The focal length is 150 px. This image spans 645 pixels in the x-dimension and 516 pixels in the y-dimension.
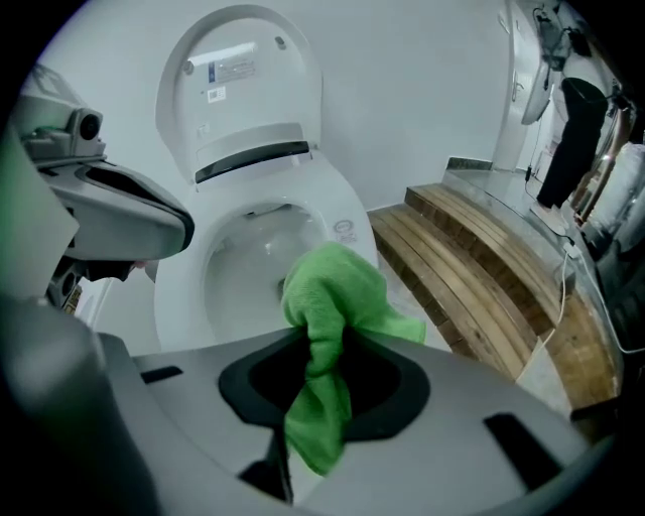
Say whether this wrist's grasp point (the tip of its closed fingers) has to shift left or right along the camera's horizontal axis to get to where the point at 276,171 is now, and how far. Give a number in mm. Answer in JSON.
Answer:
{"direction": "left", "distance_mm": 108}

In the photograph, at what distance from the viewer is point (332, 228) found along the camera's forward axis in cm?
20.8

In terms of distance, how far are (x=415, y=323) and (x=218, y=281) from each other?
1.403 feet

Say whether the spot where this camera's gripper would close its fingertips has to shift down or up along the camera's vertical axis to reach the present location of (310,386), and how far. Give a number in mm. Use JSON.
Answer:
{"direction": "down", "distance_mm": 40}

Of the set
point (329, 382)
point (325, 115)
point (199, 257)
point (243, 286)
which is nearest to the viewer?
point (329, 382)

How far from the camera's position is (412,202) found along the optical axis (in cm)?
81.7

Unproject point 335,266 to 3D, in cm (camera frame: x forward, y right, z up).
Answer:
(10.3, 0.7, -0.8)

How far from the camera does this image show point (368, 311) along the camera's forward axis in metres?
0.101

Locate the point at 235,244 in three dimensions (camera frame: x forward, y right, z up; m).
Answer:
(0.406, -0.262, 0.031)

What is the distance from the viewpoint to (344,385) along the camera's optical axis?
9.2cm

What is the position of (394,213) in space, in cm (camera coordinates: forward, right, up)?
(81.4, 40.1, 24.2)

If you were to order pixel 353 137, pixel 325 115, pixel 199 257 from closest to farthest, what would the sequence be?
pixel 199 257 < pixel 325 115 < pixel 353 137

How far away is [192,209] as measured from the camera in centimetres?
27.0

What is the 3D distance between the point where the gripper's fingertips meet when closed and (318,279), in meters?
0.037

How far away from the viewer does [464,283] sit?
464mm

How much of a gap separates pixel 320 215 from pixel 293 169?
178 mm

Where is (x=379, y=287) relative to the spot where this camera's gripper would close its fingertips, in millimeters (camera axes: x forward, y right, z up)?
(2, 48, 29)

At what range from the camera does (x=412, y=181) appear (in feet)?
2.635

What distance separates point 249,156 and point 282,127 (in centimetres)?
13.9

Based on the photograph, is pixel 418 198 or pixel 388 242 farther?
pixel 418 198

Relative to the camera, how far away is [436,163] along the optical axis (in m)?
0.748

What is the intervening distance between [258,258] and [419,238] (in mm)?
695

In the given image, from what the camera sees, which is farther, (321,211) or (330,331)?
(321,211)

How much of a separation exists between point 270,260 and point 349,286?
39.3cm

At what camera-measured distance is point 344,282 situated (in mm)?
100

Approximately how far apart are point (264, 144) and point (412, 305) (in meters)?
0.731

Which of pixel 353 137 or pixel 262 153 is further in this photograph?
pixel 353 137
